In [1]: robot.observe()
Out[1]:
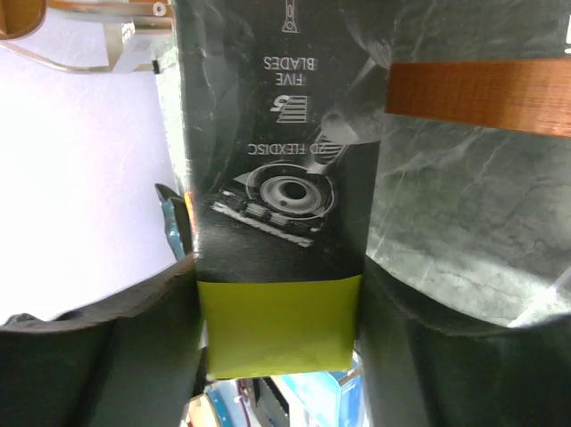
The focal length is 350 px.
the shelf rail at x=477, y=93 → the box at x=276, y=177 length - 2.8 inches
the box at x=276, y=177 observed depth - 4.0 inches
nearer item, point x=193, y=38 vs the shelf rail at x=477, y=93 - Point x=193, y=38
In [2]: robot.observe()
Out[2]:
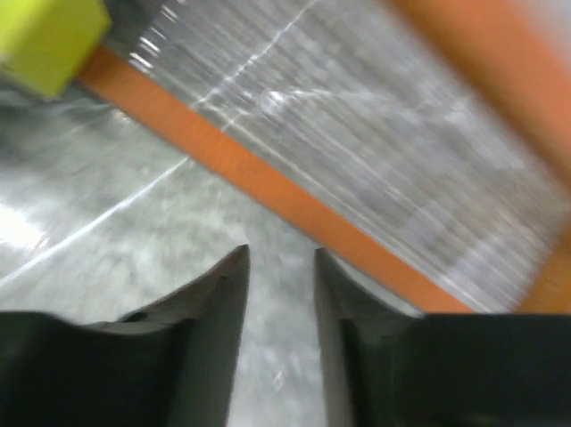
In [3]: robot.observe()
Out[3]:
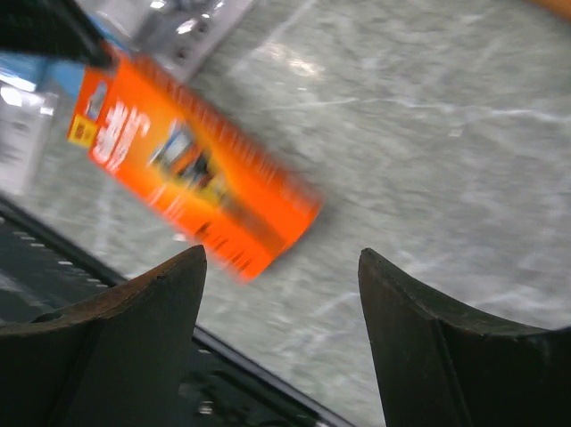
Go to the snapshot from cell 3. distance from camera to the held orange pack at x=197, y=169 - 10.7 inches
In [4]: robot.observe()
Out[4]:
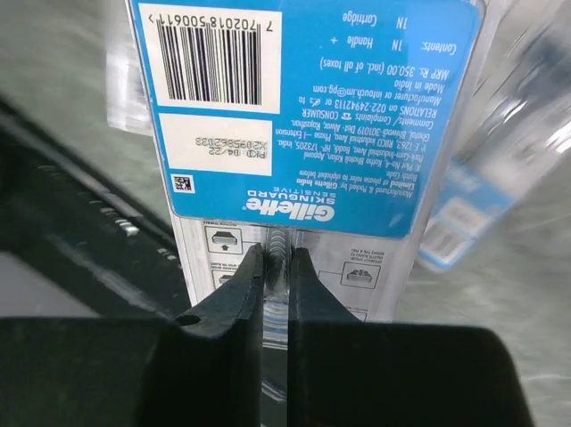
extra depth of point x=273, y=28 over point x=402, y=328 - 2.2 inches
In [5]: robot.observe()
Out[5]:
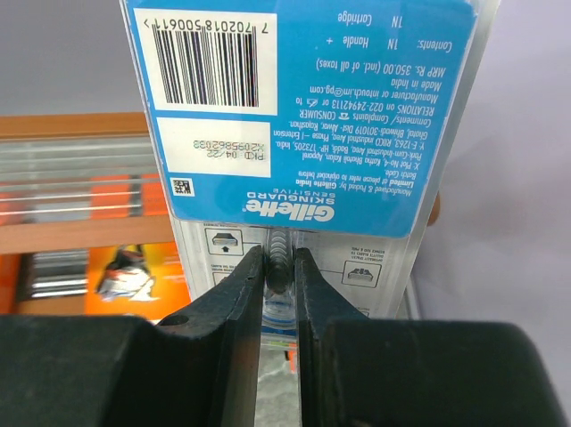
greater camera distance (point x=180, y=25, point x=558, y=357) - Point x=558, y=357
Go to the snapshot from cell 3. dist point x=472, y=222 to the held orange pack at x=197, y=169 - 8.9 inches
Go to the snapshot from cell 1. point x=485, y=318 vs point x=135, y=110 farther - Point x=135, y=110
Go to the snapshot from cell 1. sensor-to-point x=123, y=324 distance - 2.9 inches
